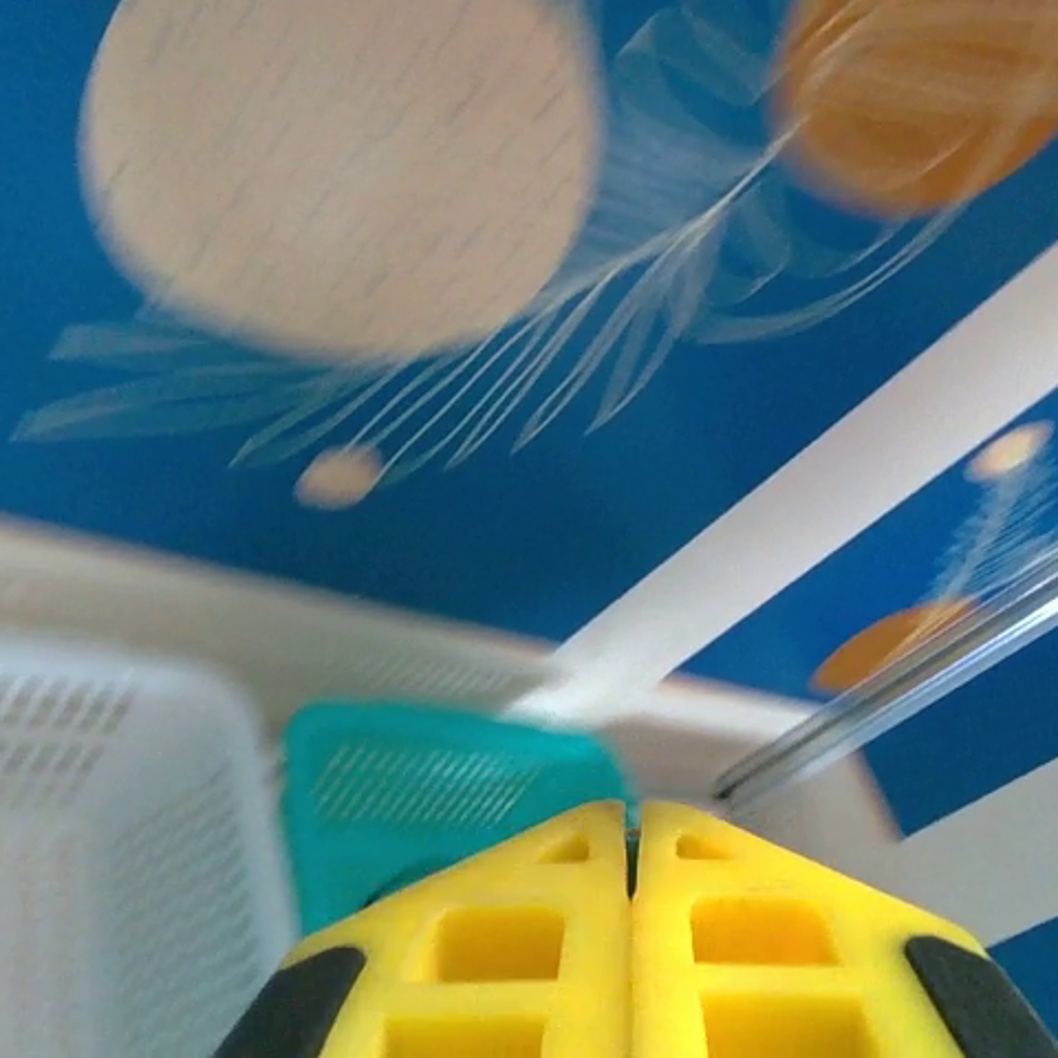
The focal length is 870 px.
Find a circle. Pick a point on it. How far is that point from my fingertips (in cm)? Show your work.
Where the fingertips would meet: pixel (635, 850), depth ≈ 9.4 cm
Circle: pixel (327, 177), depth ≈ 30.3 cm
Forward = object depth - fingertip depth = 30.3 - 9.4 = 20.9 cm
Right of the fingertips ≈ -10.5 cm
Down from the fingertips ≈ -15.8 cm
Distance = √(forward² + right² + down²) = √(20.9² + (-10.5)² + (-15.8)²) = 28.2 cm
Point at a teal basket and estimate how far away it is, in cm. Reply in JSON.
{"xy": [402, 792], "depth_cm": 55.2}
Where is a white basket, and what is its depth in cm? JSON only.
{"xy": [102, 904], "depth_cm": 41.6}
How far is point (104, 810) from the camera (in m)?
0.43
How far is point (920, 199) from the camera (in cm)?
39.8
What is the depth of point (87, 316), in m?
0.32
